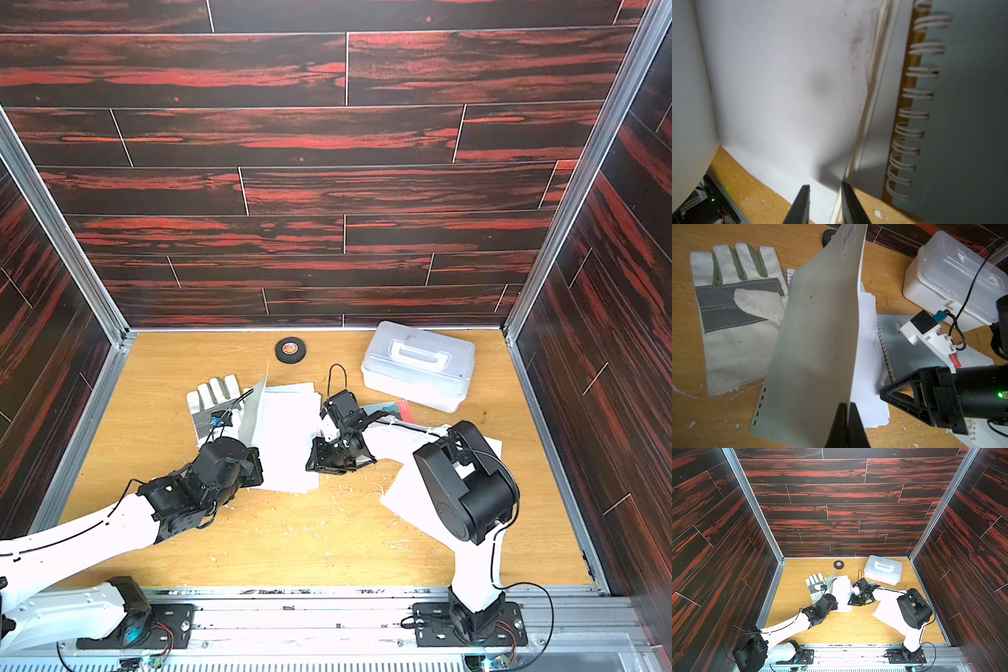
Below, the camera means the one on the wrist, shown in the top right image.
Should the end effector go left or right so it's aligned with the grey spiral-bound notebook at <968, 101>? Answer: right
